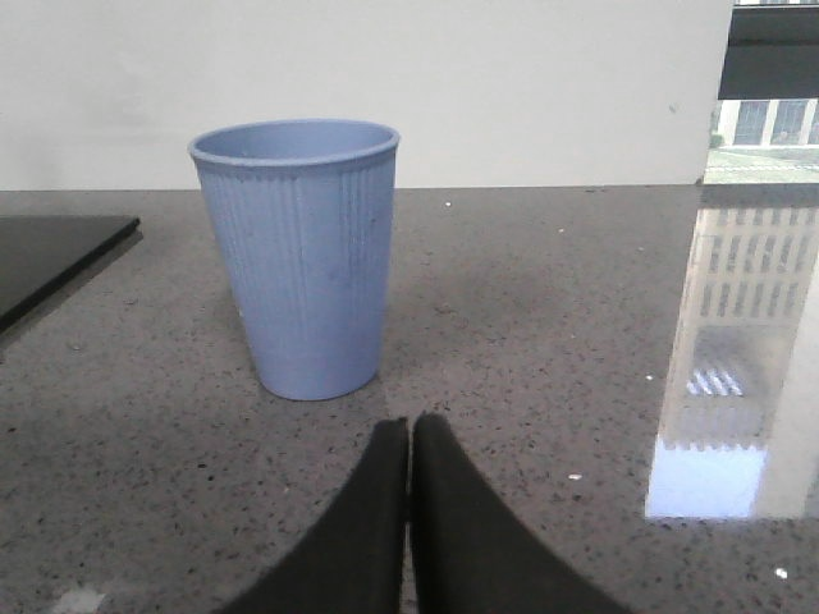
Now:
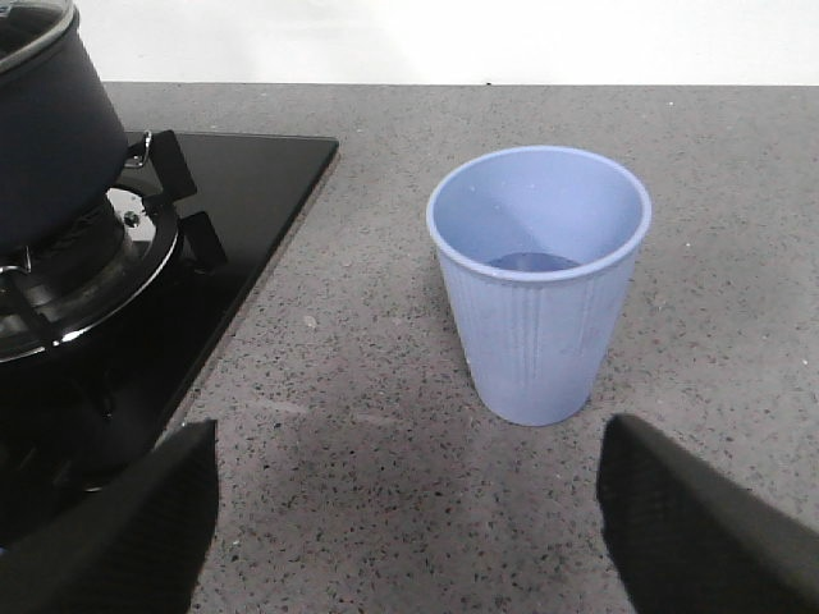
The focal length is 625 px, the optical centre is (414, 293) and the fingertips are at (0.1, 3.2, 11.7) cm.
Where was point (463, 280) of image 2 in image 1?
[222, 190]
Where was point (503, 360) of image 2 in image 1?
[272, 295]
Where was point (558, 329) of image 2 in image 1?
[321, 240]
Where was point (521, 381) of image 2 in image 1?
[294, 326]
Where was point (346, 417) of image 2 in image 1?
[100, 415]
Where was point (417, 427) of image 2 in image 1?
[186, 415]
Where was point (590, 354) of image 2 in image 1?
[363, 290]
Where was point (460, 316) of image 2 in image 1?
[224, 253]
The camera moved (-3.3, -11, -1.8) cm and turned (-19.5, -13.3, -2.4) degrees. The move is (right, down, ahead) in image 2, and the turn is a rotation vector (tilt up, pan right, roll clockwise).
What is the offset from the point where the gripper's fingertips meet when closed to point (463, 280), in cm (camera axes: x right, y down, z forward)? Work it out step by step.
In image 1: (222, 190)
Lens distortion: small
Without the rotation = (222, 190) rotated by (19.5, 13.3, 2.4) degrees = (370, -47)
Parallax in y = -47 - 280 = -327 px
Pixels from centre = -47 - 293 = -340 px
Depth = (focal length * move down - pixels from centre * move ahead) / parallax = (625 * (-11) - (-340) * (-1.8)) / (-327) = (-6875 - 612) / (-327) = -7487 / (-327) = 22.9 cm
Right of the camera = (x - centre x) * depth / focal length = (463 - 414) * 22.9 / 625 = 1.8 cm
Down from the camera = (y - centre y) * depth / focal length = (280 - 293) * 22.9 / 625 = -0.5 cm
Offset = (right, down, depth) - fingertips = (1.8, -0.5, 22.9) - (0.1, 3.2, 11.7) = (1.7, -3.7, 11.2) cm
Would closing now pinch that exact spot? no
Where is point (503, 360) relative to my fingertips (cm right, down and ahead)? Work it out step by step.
In image 1: (272, 295)
Lens distortion: small
Without the rotation = (272, 295) rotated by (19.5, 13.3, 2.4) degrees = (421, 73)
Parallax in y = 73 - 360 = -287 px
Pixels from centre = 73 - 293 = -220 px
Depth = (focal length * move down - pixels from centre * move ahead) / parallax = (625 * (-11) - (-220) * (-1.8)) / (-287) = (-6875 - 396) / (-287) = -7271 / (-287) = 25.3 cm
Right of the camera = (x - centre x) * depth / focal length = (503 - 414) * 25.3 / 625 = 3.6 cm
Down from the camera = (y - centre y) * depth / focal length = (360 - 293) * 25.3 / 625 = 2.7 cm
Offset = (right, down, depth) - fingertips = (3.6, 2.7, 25.3) - (0.1, 3.2, 11.7) = (3.5, -0.5, 13.6) cm
Would closing now pinch that exact spot? no
